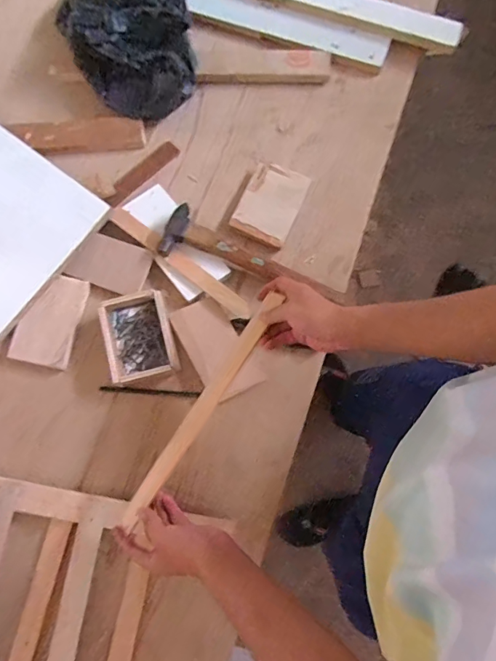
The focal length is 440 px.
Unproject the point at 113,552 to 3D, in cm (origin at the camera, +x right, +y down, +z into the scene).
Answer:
(-19.3, 32.0, 62.2)

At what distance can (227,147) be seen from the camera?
0.810 metres

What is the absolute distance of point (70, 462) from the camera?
66.0cm

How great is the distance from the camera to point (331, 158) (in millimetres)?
813

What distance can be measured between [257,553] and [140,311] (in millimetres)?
403

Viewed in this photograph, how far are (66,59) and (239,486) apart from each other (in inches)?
31.94

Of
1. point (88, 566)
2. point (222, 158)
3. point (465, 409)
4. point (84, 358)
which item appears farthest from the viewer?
point (222, 158)

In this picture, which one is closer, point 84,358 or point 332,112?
point 84,358

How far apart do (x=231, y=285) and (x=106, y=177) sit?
1.009 ft

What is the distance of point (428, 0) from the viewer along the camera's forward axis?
3.131 feet

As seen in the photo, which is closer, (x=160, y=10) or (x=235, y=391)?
(x=235, y=391)

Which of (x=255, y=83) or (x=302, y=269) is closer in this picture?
(x=302, y=269)

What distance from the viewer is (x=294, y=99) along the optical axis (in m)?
0.828

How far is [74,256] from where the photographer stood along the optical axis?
74.0 centimetres

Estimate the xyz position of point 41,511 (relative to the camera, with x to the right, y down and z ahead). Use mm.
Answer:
(-295, 261, 630)

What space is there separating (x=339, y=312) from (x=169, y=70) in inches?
21.79

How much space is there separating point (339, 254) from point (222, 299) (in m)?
0.218

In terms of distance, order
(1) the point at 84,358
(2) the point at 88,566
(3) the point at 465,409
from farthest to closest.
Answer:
(1) the point at 84,358 → (2) the point at 88,566 → (3) the point at 465,409

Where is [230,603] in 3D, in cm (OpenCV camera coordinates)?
(-1.7, 27.5, 42.5)

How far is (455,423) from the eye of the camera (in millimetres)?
368

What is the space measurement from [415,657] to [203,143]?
0.789 m

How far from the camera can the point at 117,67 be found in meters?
0.791

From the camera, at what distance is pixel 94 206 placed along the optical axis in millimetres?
740
